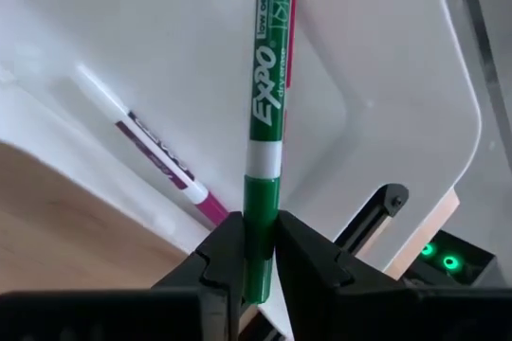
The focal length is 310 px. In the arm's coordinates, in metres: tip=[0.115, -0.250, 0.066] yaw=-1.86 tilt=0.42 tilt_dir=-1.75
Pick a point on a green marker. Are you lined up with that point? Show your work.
Green marker: pixel (262, 142)
Where the gripper would land: (196, 165)
Error right in the picture ≈ -0.007 m, after correcting for the viewing angle (in raw pixels, the point is right of the landing spot)
Error up in the picture ≈ 0.032 m
Picture right, in the arm's axes = (cos(yaw), sin(yaw)) = (cos(-1.86), sin(-1.86)) = (-0.285, -0.958)
Picture up, in the arm's axes = (-sin(yaw), cos(yaw)) = (0.958, -0.285)
Move = error right × picture right + error up × picture up = -0.007 × (-0.285, -0.958) + 0.032 × (0.958, -0.285) = (0.033, -0.002) m
Goal = tip + move = (0.115, -0.250) + (0.033, -0.002) = (0.148, -0.252) m
Length of the move = √(0.033² + (-0.002)²) = 0.033 m
Lined up (within 0.02 m)? 0.033 ≥ 0.02, so no
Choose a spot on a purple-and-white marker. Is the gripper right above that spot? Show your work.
Purple-and-white marker: pixel (161, 156)
Where the gripper would land: (196, 165)
Error right in the picture ≈ -0.019 m
Error up in the picture ≈ 0.008 m
Picture right, in the arm's axes = (cos(yaw), sin(yaw)) = (cos(-1.86), sin(-1.86)) = (-0.285, -0.958)
Picture up, in the arm's axes = (-sin(yaw), cos(yaw)) = (0.958, -0.285)
Move = error right × picture right + error up × picture up = -0.019 × (-0.285, -0.958) + 0.008 × (0.958, -0.285) = (0.013, 0.016) m
Goal = tip + move = (0.115, -0.250) + (0.013, 0.016) = (0.128, -0.234) m
Length of the move = √(0.013² + 0.016²) = 0.021 m
Lined up (within 0.02 m)? 0.021 ≥ 0.02, so no
